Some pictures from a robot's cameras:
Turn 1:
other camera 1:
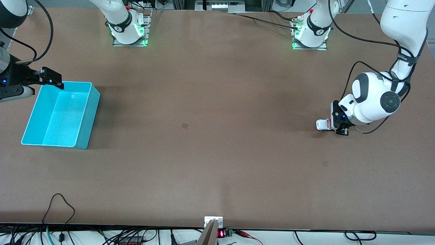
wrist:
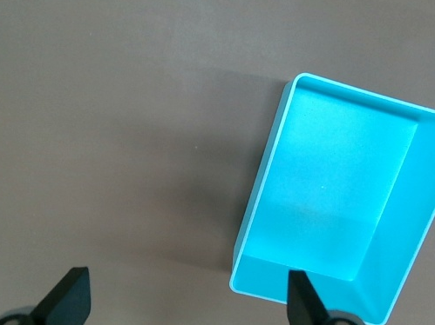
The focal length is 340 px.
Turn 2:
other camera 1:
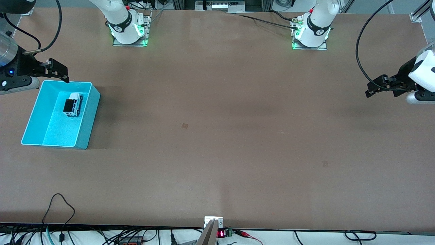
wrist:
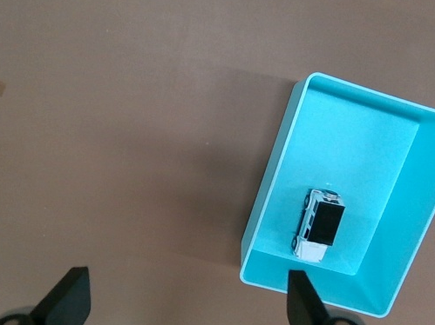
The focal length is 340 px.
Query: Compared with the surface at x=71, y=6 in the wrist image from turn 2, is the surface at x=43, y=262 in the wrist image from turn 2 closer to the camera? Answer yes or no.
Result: no
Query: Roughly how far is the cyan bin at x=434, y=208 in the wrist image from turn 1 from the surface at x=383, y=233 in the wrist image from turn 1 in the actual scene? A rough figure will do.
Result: 11 centimetres
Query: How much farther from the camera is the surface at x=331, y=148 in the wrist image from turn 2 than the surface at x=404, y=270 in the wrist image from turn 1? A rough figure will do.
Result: 8 centimetres
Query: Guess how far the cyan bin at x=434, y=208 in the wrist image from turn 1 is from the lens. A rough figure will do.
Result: 45 centimetres
